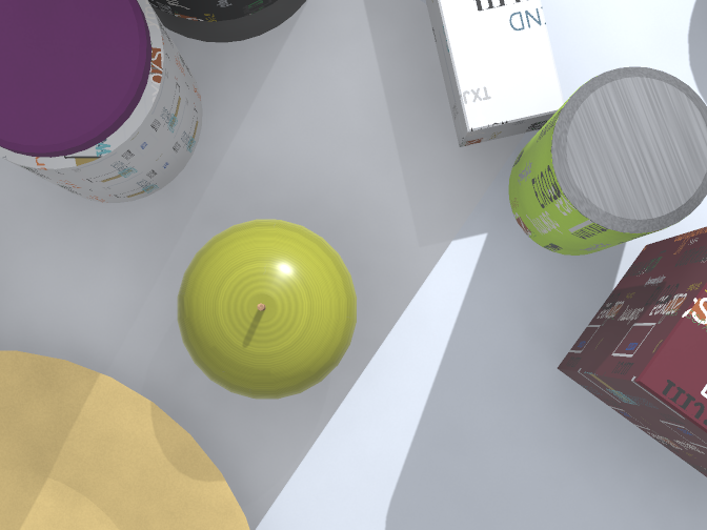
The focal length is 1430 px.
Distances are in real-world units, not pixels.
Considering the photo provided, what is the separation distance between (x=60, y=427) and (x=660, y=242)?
24.6 cm

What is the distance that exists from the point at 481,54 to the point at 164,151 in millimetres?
124

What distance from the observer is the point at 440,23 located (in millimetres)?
550

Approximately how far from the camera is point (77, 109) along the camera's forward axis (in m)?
0.438

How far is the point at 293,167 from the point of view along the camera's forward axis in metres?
0.583

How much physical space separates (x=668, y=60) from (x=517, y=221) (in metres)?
0.091

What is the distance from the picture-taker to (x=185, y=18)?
0.545 m

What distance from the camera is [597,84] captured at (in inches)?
17.76

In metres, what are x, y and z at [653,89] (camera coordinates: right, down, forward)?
(0.094, -0.055, 0.450)

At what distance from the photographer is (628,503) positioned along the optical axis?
0.577 m

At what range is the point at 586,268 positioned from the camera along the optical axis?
1.907 ft

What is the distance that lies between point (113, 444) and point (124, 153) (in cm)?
14.4

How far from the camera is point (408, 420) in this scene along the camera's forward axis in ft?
1.897

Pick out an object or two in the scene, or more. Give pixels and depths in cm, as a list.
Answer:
- can [615, 163]: 44.9 cm
- jar [72, 90]: 43.9 cm

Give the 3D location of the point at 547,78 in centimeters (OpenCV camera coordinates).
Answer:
(7.3, -7.0, 53.9)
